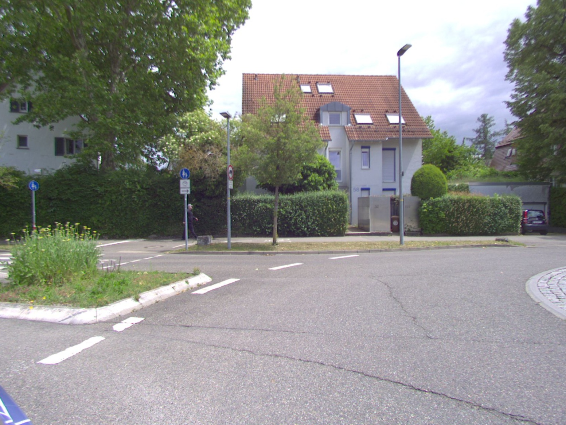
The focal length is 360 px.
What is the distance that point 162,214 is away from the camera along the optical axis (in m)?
18.6

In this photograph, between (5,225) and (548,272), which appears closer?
(548,272)

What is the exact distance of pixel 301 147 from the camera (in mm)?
13503

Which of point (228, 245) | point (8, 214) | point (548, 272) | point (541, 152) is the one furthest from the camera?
point (541, 152)

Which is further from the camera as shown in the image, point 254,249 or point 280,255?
point 254,249

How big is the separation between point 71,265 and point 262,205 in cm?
1202

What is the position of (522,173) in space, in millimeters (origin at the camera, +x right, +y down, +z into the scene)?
(18025, -2896, 27474)

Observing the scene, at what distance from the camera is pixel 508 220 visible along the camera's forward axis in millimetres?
20257

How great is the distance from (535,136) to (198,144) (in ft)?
70.3

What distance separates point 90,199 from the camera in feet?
58.9

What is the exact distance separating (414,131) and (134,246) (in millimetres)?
18803

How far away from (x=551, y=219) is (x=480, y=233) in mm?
9848

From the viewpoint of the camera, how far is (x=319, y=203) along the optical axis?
1917 cm

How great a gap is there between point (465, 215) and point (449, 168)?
2150 cm

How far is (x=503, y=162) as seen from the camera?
117 ft

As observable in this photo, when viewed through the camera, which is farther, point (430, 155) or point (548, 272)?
point (430, 155)

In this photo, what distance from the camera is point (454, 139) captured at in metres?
39.8

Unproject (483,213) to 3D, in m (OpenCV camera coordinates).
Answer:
(10.94, 0.07, 19.92)

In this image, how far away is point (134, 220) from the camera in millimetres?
18524

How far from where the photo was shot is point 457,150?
127 feet

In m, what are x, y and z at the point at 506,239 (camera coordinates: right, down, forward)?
(10.36, 1.23, 16.90)

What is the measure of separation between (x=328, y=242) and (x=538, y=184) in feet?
60.4

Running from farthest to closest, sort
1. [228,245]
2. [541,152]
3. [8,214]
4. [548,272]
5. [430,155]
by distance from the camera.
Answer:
[430,155] > [541,152] > [8,214] > [228,245] > [548,272]
